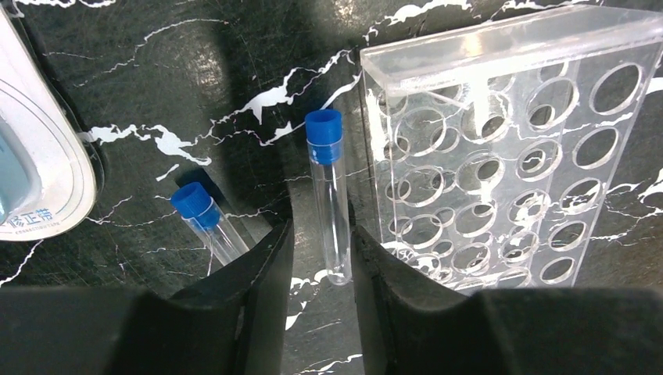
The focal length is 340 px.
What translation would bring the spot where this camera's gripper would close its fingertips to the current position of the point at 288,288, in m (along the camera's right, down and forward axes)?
(-0.014, 0.027, 0.004)

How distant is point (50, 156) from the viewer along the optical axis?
0.115 m

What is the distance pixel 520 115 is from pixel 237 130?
0.358ft

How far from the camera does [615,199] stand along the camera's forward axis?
16.3 cm

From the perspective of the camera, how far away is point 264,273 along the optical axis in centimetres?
9.4

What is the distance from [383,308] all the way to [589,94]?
0.122m

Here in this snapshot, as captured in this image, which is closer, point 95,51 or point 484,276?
point 95,51

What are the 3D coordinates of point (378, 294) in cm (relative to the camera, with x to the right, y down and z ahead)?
(1.4, 2.7, 8.8)

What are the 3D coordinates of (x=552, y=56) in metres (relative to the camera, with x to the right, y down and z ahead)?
(0.081, -0.048, 0.119)

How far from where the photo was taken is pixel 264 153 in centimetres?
12.8

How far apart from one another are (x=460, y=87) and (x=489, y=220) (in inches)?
2.77

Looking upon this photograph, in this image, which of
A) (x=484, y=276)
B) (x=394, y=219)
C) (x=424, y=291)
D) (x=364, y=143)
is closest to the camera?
(x=424, y=291)

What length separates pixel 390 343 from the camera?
0.073 m

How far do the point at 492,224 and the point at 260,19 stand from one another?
13.5cm

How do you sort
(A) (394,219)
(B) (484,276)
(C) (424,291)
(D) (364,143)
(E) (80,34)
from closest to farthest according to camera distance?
(C) (424,291), (E) (80,34), (D) (364,143), (A) (394,219), (B) (484,276)

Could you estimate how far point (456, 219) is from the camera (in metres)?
0.157

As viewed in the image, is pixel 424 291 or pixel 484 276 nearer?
pixel 424 291

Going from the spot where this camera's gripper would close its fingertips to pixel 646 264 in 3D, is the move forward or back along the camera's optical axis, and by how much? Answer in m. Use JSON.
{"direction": "forward", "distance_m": 0.045}

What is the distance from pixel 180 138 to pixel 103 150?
0.028m

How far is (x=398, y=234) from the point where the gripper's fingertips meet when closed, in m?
0.038

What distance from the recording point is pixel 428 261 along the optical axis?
6.70 inches

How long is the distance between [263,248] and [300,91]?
0.181 ft

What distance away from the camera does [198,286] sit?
82mm

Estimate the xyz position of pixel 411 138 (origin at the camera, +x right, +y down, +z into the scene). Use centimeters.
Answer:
(3.4, -2.0, 13.2)

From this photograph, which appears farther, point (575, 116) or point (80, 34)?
point (575, 116)

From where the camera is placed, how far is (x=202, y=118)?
0.387ft

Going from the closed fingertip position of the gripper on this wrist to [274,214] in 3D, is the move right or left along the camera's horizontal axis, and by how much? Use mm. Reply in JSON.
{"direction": "left", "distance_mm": 19}
